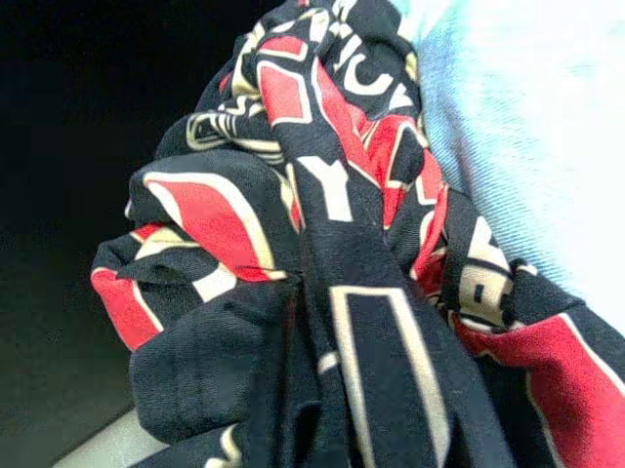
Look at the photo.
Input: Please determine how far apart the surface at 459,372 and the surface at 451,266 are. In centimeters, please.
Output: 3.9 cm.
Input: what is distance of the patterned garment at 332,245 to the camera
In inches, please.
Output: 2.9 in.
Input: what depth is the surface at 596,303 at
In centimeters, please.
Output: 9.0 cm.
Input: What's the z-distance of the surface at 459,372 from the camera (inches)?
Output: 2.5 in.
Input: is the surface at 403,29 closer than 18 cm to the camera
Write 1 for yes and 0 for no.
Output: 1
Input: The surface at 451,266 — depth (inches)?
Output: 3.9 in.
